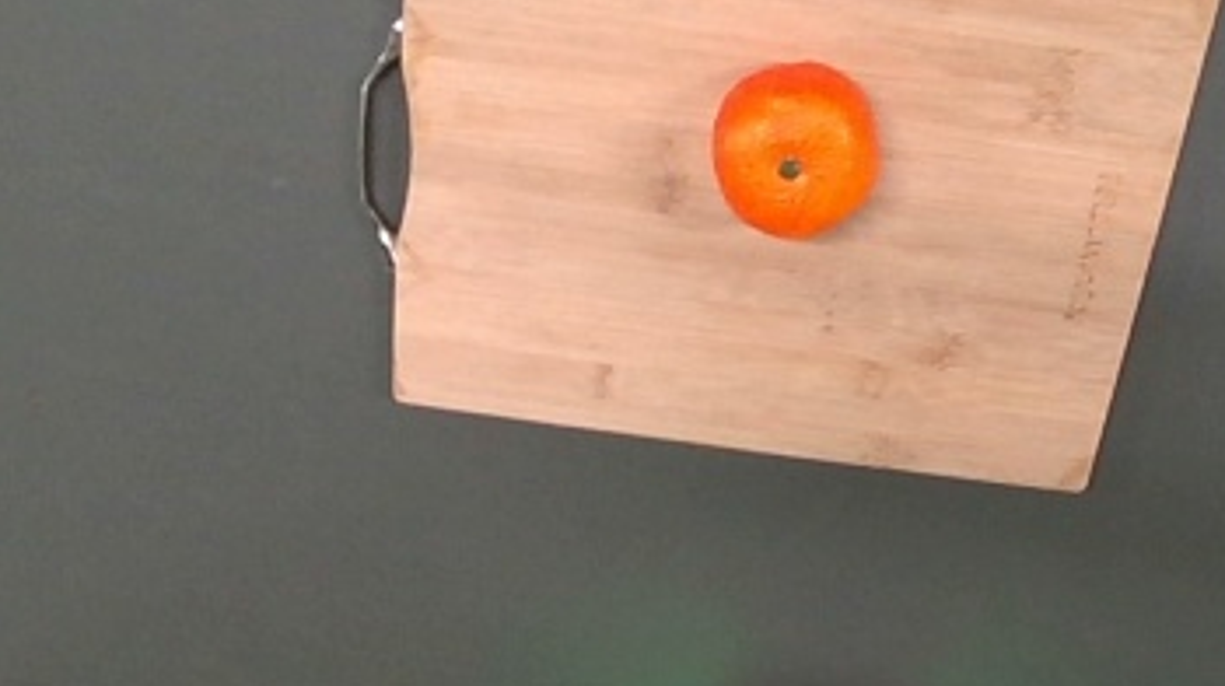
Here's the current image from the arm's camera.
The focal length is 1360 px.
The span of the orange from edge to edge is 63 millimeters.
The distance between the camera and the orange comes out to 522 millimeters.
